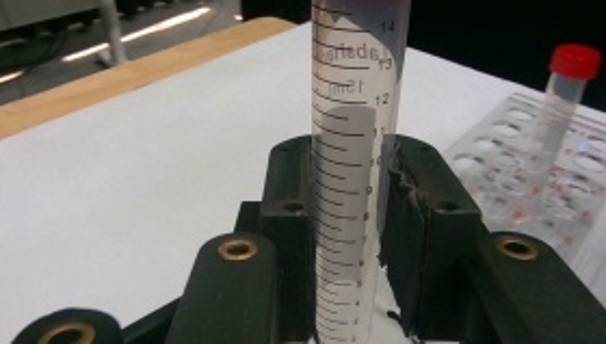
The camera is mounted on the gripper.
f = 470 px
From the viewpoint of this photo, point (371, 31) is 6.7 cm away.
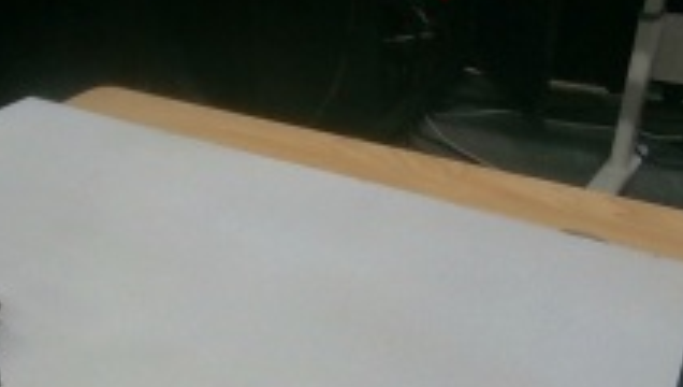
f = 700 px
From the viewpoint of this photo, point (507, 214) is 52.1 cm away.
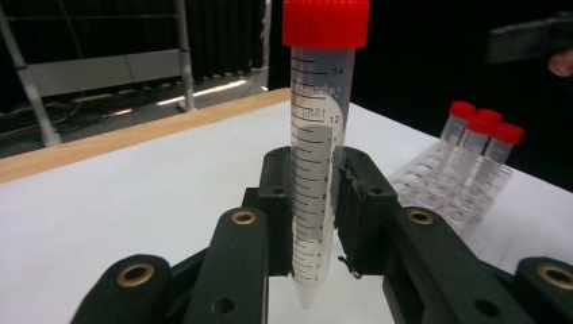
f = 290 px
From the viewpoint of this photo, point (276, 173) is 8.7 cm away.
